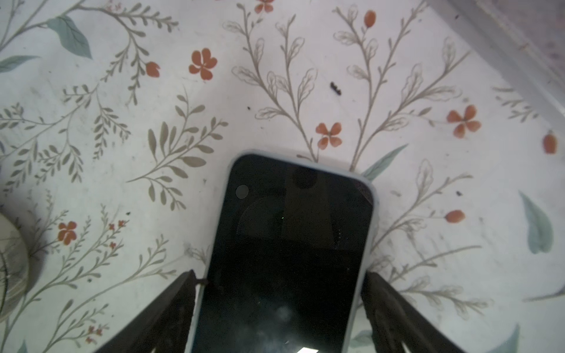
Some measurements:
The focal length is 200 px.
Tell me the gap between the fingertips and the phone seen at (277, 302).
The gap is 0.012 m.
